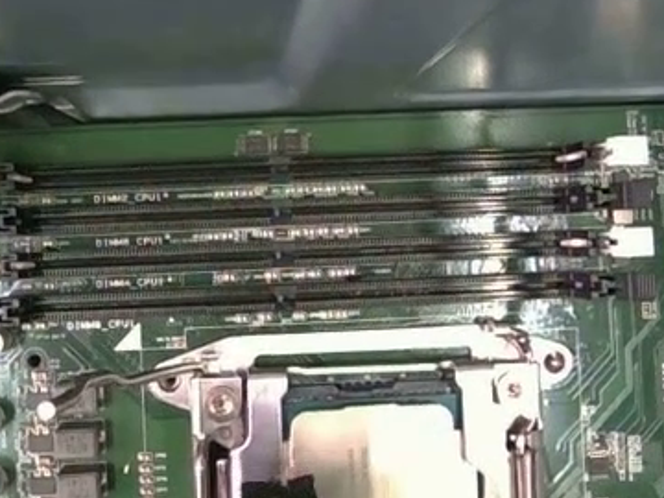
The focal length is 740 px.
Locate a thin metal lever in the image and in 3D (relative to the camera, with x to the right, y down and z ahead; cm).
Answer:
[107, 380], at (-5.3, 3.1, 17.0)

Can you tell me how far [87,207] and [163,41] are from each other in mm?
59

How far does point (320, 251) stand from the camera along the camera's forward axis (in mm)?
178

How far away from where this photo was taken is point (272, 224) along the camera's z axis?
0.578 ft

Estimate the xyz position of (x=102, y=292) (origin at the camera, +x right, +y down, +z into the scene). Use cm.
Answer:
(-5.5, 1.0, 17.0)

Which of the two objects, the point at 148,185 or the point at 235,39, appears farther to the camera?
the point at 148,185

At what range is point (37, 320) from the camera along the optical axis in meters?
0.17

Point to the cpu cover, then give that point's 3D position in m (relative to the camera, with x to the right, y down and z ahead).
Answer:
(519, 462), at (0.044, 0.050, 0.181)

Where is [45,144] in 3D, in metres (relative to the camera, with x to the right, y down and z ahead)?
(-0.069, -0.025, 0.168)

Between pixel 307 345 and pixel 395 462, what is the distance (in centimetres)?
3.3

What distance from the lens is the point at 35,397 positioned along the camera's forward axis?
0.17 metres

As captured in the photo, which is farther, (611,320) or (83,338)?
(611,320)

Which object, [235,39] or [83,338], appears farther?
[83,338]

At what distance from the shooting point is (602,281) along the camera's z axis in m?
0.18

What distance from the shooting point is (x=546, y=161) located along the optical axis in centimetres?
18.5

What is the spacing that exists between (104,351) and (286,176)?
61 mm

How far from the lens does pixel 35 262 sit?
165 millimetres

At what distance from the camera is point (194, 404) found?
171 mm

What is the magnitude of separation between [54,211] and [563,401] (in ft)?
0.43
